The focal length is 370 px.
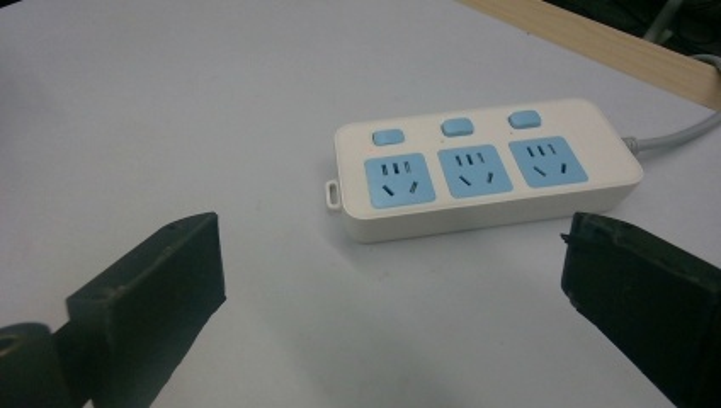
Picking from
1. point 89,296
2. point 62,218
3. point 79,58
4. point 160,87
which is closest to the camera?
point 89,296

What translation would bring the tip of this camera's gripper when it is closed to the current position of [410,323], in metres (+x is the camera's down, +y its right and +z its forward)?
(0.054, 0.017, 0.074)

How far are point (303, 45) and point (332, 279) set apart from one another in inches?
8.86

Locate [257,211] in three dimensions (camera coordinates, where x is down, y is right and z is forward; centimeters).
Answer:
(0.5, -6.3, 22.9)

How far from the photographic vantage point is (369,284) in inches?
7.84

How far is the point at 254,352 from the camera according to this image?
0.594ft

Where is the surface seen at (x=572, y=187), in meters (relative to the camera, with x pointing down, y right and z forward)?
(-0.008, 0.113, 0.195)

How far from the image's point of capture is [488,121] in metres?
0.23

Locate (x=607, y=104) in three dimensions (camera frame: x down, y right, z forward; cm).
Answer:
(-7.4, 18.4, 27.3)

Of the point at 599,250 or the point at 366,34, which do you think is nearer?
the point at 599,250

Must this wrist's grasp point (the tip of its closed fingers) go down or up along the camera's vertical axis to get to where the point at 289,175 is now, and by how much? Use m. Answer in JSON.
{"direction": "up", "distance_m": 0.025}

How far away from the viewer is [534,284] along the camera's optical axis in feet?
0.64

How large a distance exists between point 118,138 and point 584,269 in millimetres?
301

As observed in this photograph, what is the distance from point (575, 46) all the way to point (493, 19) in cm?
8.3

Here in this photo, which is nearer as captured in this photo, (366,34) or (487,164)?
(487,164)

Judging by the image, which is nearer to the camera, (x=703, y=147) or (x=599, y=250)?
(x=599, y=250)

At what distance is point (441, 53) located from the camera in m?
0.32

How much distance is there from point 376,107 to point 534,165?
0.12m

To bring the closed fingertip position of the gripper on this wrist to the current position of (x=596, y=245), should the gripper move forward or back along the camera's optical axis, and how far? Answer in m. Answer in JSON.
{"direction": "back", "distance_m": 0.031}

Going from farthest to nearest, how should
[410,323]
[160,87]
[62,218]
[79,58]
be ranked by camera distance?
[79,58], [160,87], [62,218], [410,323]

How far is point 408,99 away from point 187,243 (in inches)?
9.27

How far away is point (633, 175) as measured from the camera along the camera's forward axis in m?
0.20

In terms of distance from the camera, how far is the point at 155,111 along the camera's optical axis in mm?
285

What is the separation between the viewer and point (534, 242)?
0.689 ft

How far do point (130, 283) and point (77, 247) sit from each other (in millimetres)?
202

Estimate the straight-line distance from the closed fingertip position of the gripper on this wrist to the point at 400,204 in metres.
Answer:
0.08

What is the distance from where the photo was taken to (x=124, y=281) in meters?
0.06
